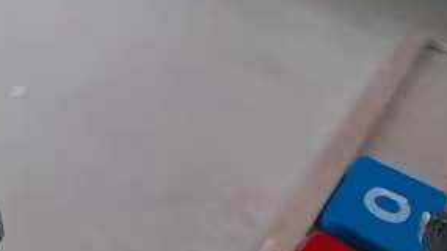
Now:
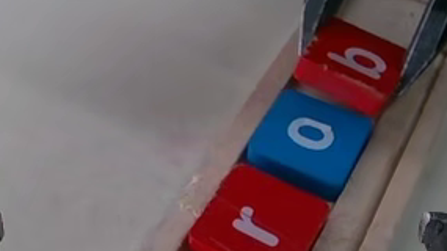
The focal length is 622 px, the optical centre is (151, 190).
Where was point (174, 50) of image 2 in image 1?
[244, 103]
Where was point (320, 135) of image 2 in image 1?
[397, 207]
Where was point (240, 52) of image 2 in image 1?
[310, 110]
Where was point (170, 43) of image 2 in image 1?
[239, 94]
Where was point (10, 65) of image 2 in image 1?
[79, 105]
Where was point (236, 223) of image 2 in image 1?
out of view
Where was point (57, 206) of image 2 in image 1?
out of view
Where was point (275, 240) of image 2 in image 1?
out of view
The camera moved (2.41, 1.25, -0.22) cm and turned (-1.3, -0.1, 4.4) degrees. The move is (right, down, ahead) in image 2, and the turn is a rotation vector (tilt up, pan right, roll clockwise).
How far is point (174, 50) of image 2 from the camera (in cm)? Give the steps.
In image 1: (244, 103)
Lens distortion: small
Without the rotation = (244, 103) rotated by (1.3, 0.1, -4.4) degrees = (238, 82)
Disparity in x = 238 - 174 = 64 px
Pixels from centre = 238 - 151 = 87 px
Depth = (focal length · move right - pixels from centre · move ahead) / disparity = (622 · 2.41 - 87 · (-0.22)) / 64 = (1499.02 - (-19.14)) / 64 = 1518.16 / 64 = 23.7 cm
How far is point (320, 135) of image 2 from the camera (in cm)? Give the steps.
In image 1: (397, 207)
Lens distortion: small
Without the rotation = (397, 207) rotated by (1.3, 0.1, -4.4) degrees = (398, 174)
Disparity in x = 398 - 320 = 78 px
Pixels from centre = 398 - 151 = 247 px
Depth = (focal length · move right - pixels from centre · move ahead) / disparity = (622 · 2.41 - 247 · (-0.22)) / 78 = (1499.02 - (-54.34)) / 78 = 1553.36 / 78 = 19.9 cm
